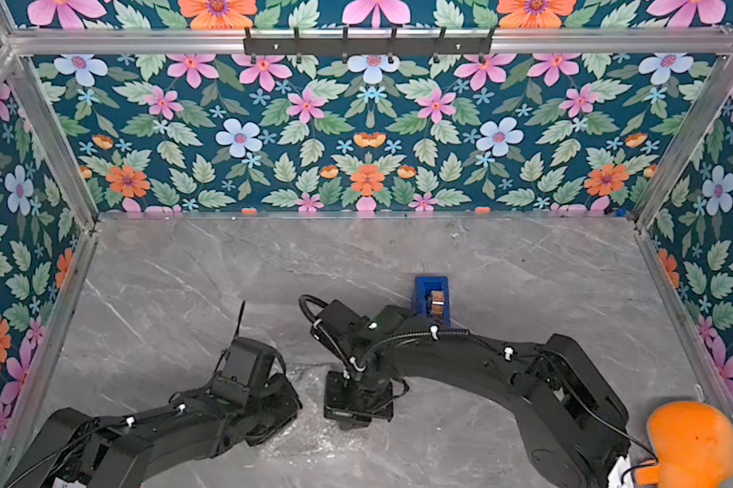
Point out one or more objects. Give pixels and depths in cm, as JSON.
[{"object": "black hook rail", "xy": [345, 45], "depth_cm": 93.6}, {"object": "blue tape dispenser", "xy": [437, 293], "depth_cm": 100.8}]
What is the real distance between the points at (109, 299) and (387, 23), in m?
0.70
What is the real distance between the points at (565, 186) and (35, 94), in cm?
103.3
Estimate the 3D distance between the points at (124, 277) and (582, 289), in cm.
88.4
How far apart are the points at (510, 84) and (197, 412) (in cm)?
77.7
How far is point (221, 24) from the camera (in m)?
0.94
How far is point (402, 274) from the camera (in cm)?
112.7
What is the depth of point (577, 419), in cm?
56.4
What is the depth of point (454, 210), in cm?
125.0
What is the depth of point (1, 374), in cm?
97.7
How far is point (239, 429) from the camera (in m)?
0.71
